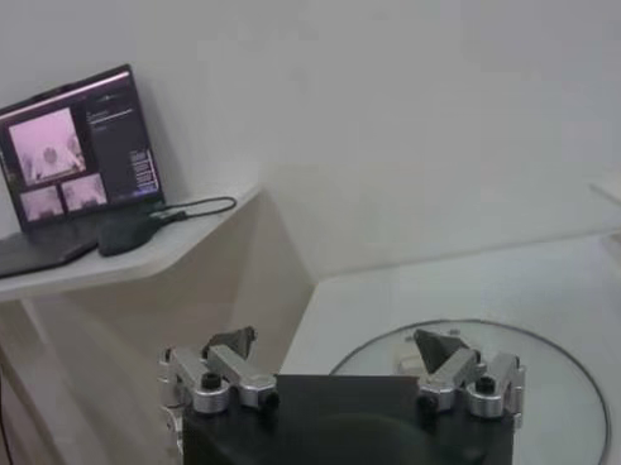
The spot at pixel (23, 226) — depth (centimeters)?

~88.3 cm

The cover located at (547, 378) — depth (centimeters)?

~41.5 cm

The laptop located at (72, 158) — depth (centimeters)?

~81.2 cm

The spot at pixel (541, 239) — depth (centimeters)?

~68.3 cm

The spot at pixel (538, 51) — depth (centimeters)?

~60.3 cm

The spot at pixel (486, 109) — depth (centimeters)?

~64.5 cm

